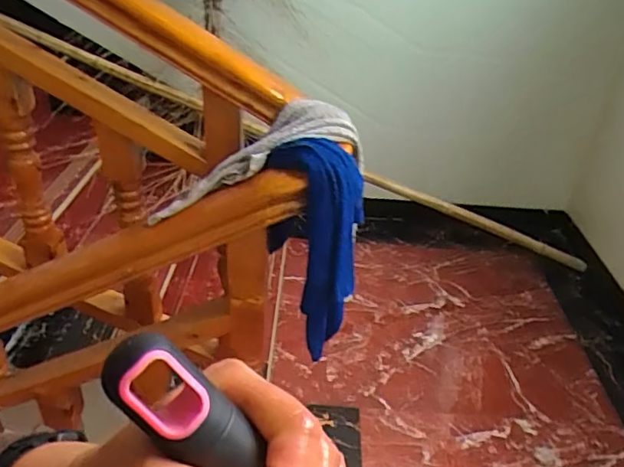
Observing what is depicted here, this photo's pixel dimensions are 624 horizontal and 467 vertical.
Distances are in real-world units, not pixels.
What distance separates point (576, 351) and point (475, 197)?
1.142 m

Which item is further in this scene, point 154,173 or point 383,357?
point 154,173

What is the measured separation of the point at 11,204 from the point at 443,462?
1.228m

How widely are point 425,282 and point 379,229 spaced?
0.347 m

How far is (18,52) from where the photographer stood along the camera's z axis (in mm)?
813

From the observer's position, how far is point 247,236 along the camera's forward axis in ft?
2.466

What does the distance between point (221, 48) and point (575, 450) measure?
1.255 metres

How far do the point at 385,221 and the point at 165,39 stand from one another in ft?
4.836

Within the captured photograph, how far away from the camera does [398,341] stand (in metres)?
1.647

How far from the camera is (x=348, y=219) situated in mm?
800

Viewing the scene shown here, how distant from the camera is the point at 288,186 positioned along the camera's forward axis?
2.354 ft

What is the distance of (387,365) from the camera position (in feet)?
5.129

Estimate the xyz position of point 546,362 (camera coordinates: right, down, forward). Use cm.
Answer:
(68.5, 37.8, 160.6)

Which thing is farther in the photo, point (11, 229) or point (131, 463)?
point (11, 229)

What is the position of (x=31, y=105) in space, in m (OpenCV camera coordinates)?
(-0.444, -0.203, 0.868)

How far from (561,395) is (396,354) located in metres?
0.456

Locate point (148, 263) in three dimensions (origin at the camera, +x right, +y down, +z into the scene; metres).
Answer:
(-0.228, 0.042, 0.765)

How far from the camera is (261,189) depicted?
2.398 ft

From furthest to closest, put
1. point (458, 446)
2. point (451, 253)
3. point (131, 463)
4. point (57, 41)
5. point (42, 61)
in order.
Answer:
point (451, 253)
point (57, 41)
point (458, 446)
point (42, 61)
point (131, 463)

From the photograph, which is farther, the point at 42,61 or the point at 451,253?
the point at 451,253

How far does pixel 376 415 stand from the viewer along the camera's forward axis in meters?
1.410

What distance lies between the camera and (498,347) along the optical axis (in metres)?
1.658

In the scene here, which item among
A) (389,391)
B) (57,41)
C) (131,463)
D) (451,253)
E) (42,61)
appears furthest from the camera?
(451,253)
